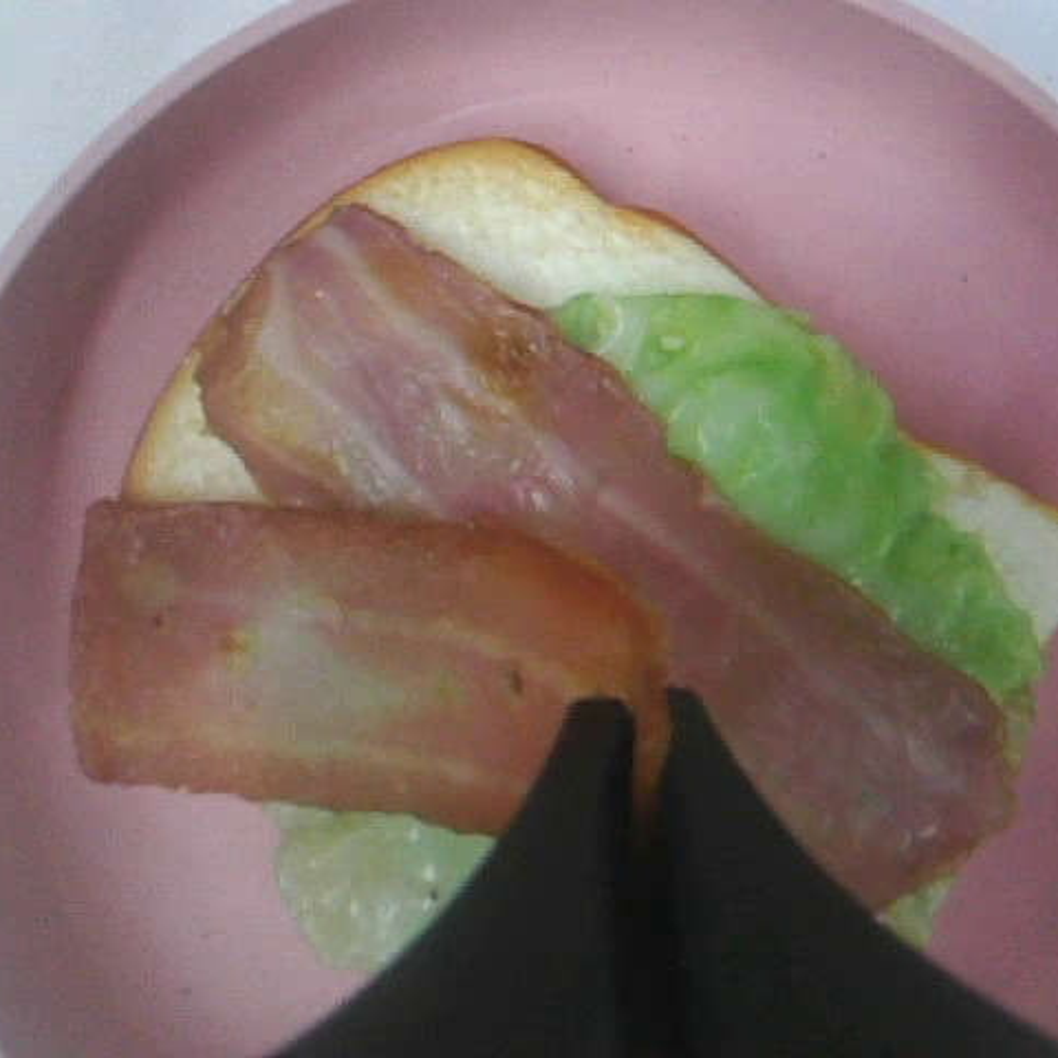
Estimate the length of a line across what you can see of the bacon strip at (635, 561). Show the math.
Actual size ≈ 13.7 cm
Endpoints: (242, 293), (1007, 815)
Size in the image = √((1007 − 242)² + (815 − 293)²) = 926 px
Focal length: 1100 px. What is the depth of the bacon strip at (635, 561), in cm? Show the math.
Distance from the camera = focal length × actual size / size in the image = 1100 × 13.7 / 926 = 16.3 cm
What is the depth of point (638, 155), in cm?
18.4
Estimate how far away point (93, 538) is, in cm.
15.3
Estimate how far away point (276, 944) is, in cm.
18.0
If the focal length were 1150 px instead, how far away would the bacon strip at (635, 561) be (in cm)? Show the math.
Distance from the camera = focal length × actual size / size in the image = 1150 × 13.7 / 926 = 17.0 cm
